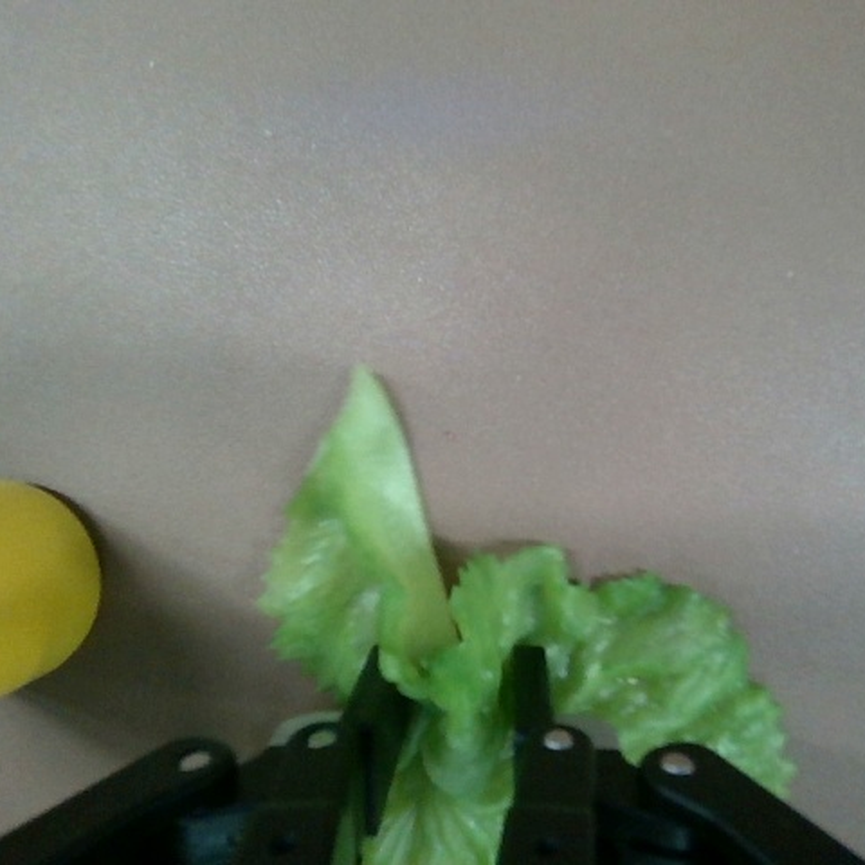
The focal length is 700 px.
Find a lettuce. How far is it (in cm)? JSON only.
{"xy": [644, 656], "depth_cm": 15.3}
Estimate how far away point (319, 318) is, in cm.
15.9
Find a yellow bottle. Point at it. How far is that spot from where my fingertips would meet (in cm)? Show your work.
Where the fingertips would meet: at (461, 689), depth ≈ 16.4 cm
Yellow bottle: at (11, 559), depth ≈ 13.8 cm
Ahead = object depth - fingertip depth = 13.8 - 16.4 = -2.6 cm
Right of the fingertips ≈ -8.8 cm
Down from the fingertips ≈ -3.5 cm
Total distance = sqrt(ahead^2 + right^2 + down^2) = sqrt((-2.6)^2 + (-8.8)^2 + (-3.5)^2) = 9.8 cm
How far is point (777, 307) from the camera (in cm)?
15.6
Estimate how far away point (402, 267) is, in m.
0.16
